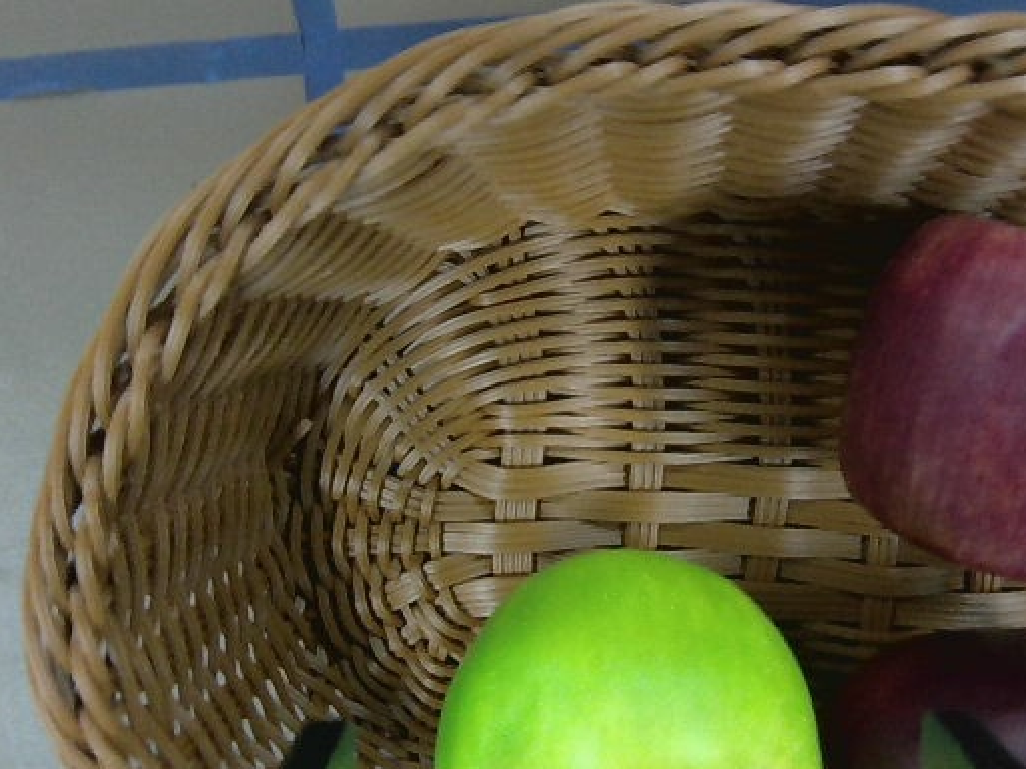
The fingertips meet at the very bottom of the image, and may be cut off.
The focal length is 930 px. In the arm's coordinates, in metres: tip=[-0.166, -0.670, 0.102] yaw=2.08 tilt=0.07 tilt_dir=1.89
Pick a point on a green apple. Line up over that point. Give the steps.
Green apple: pixel (628, 729)
Spot straight below the gripper: (622, 703)
Offset right in the image ≈ 0.001 m
Offset up in the image ≈ -0.005 m
Image right, in the arm's axes = (cos(yaw), sin(yaw)) = (cos(2.08), sin(2.08)) = (-0.487, 0.873)
Image up, in the arm's axes = (-sin(yaw), cos(yaw)) = (-0.873, -0.487)
Move = offset right × image right + offset up × image up = 0.001 × (-0.487, 0.873) + (-0.005) × (-0.873, -0.487) = (0.004, 0.003) m
Goal = tip + move = (-0.166, -0.670) + (0.004, 0.003) = (-0.162, -0.667) m
Distance to move = √(0.004² + 0.003²) = 0.005 m
Lined up before moving (within 0.02 m)? 0.005 < 0.02, so yes
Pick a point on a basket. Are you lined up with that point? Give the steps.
Basket: pixel (516, 311)
Spot straight below the gripper: (622, 703)
Offset right in the image ≈ -0.016 m
Offset up in the image ≈ 0.071 m
Image right, in the arm's axes = (cos(yaw), sin(yaw)) = (cos(2.08), sin(2.08)) = (-0.487, 0.873)
Image up, in the arm's axes = (-sin(yaw), cos(yaw)) = (-0.873, -0.487)
Move = offset right × image right + offset up × image up = -0.016 × (-0.487, 0.873) + 0.071 × (-0.873, -0.487) = (-0.054, -0.049) m
Goal = tip + move = (-0.166, -0.670) + (-0.054, -0.049) = (-0.220, -0.719) m
Distance to move = √((-0.054)² + (-0.049)²) = 0.073 m
Lined up (within 0.02 m)? 0.073 ≥ 0.02, so no
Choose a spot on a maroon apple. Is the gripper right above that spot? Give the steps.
Maroon apple: pixel (1020, 431)
Spot straight below the gripper: (622, 703)
Offset right in the image ≈ 0.077 m
Offset up in the image ≈ 0.048 m
Image right, in the arm's axes = (cos(yaw), sin(yaw)) = (cos(2.08), sin(2.08)) = (-0.487, 0.873)
Image up, in the arm's axes = (-sin(yaw), cos(yaw)) = (-0.873, -0.487)
Move = offset right × image right + offset up × image up = 0.077 × (-0.487, 0.873) + 0.048 × (-0.873, -0.487) = (-0.079, 0.044) m
Goal = tip + move = (-0.166, -0.670) + (-0.079, 0.044) = (-0.245, -0.626) m
Distance to move = √((-0.079)² + 0.044²) = 0.090 m
Lined up (within 0.02 m)? 0.090 ≥ 0.02, so no
